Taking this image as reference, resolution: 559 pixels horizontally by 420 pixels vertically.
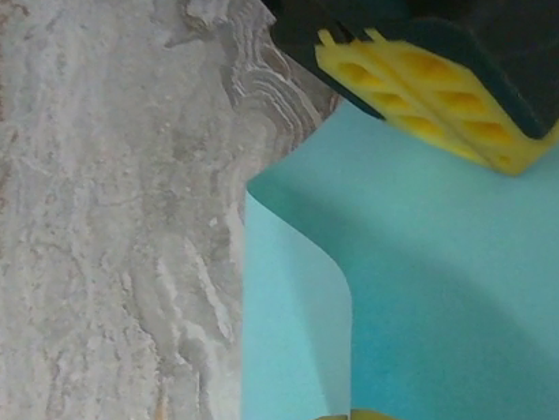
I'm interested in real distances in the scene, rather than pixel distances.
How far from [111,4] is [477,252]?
166 millimetres

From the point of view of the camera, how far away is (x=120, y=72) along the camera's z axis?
19.6cm

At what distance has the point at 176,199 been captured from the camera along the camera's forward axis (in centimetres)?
16.6

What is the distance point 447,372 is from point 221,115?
0.104 metres

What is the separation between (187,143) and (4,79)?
89mm

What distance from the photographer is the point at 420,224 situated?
0.137 meters

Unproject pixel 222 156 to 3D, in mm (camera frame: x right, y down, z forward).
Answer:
(-17, -16, 167)

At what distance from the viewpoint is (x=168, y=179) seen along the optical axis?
17.1 cm

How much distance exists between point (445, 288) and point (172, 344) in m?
0.074

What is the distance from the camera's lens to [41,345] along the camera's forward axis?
0.161 metres

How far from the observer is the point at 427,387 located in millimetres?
121

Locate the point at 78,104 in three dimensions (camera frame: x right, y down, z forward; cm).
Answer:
(-6.9, -3.7, 19.7)

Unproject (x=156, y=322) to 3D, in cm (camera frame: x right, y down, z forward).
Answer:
(-3.4, 3.1, 15.2)

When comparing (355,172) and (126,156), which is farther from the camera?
(126,156)

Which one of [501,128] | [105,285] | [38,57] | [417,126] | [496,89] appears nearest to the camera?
[496,89]

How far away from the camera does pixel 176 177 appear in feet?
0.557

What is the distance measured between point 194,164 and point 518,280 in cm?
10.1

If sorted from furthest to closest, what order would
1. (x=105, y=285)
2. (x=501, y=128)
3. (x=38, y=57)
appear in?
(x=38, y=57) → (x=105, y=285) → (x=501, y=128)

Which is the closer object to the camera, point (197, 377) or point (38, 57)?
point (197, 377)

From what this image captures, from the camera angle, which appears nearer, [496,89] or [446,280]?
[496,89]

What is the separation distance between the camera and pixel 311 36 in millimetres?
111

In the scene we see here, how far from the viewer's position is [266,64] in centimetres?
17.7

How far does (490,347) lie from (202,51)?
134mm
